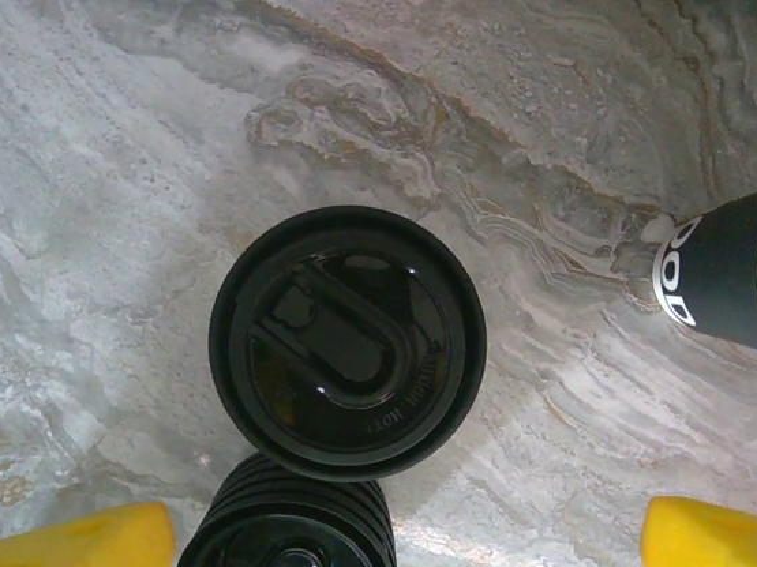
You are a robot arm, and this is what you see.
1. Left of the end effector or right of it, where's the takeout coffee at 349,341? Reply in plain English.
Aligning the TCP with the takeout coffee at 349,341 requires a shift to the left.
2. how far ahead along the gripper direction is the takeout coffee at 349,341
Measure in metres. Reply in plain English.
Only counting the approach direction, the takeout coffee at 349,341 is forward of the fingertip plane by 0.073 metres.
